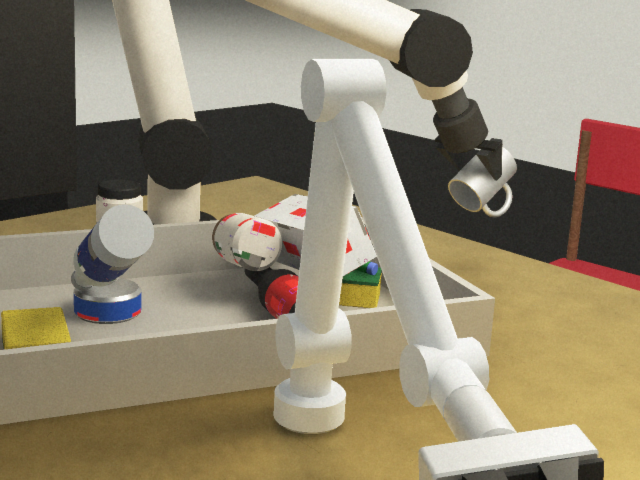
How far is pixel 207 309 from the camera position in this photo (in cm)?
140.9

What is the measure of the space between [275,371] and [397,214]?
0.31m

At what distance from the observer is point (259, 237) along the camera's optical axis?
4.585 ft

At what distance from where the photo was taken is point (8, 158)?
152.9 centimetres

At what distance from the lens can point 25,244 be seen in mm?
1435

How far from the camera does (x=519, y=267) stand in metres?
1.66

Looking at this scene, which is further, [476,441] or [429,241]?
[429,241]

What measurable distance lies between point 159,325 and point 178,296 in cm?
10.8

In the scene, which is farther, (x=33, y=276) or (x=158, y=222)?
(x=158, y=222)

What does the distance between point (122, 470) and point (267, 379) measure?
9.19 inches

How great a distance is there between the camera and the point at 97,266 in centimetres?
119.5

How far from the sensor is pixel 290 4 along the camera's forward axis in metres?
1.57

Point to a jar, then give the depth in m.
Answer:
[247,241], 1.391 m

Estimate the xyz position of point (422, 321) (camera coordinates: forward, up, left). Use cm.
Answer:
(95.5, -7.2, -9.1)

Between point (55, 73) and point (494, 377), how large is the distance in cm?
76.0

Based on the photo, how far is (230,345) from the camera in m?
1.16

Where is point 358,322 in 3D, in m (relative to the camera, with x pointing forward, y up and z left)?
(1.222, -0.094, -0.044)

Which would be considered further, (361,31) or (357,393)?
(361,31)

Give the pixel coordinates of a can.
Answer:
[109, 302]
